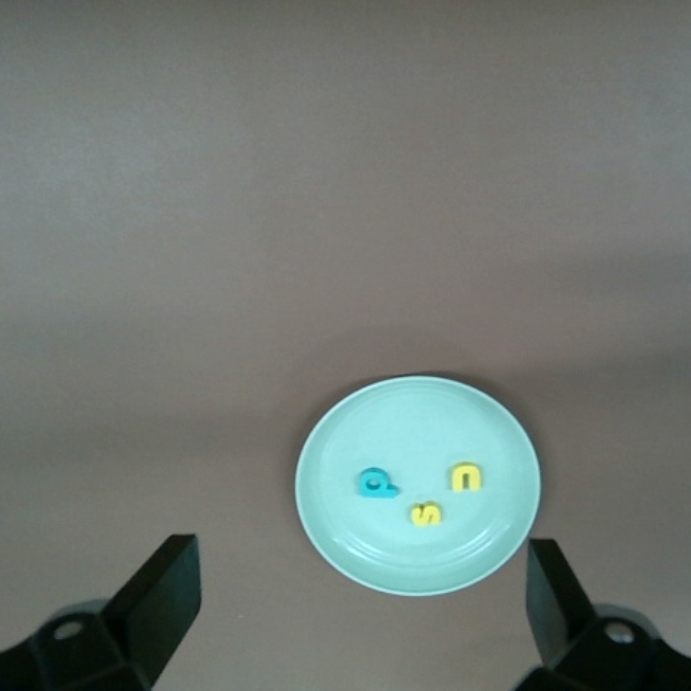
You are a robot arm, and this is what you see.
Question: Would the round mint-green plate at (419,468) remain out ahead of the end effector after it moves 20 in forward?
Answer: No.

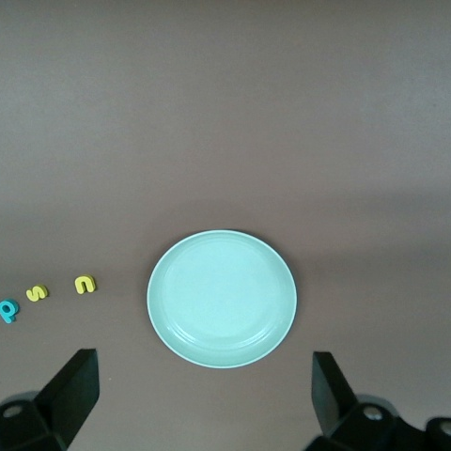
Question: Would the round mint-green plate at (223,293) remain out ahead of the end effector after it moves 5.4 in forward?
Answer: Yes.

